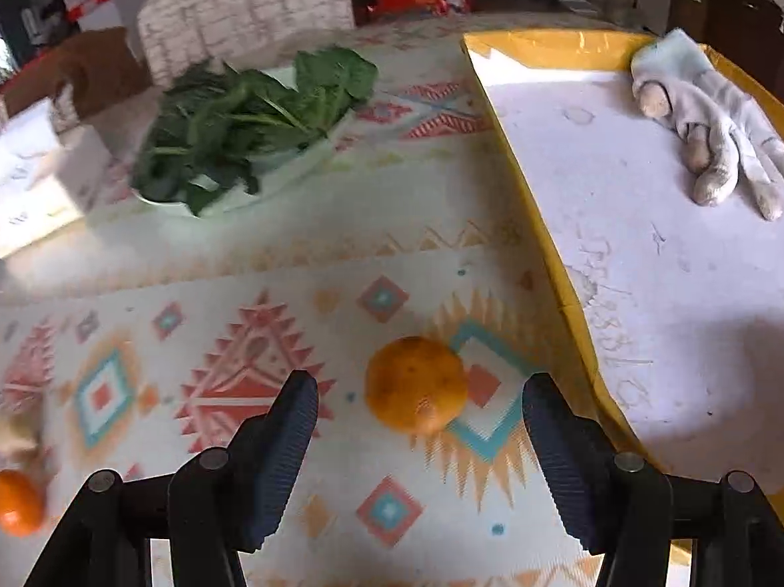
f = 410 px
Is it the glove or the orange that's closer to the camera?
orange

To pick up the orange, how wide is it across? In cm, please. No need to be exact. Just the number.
3

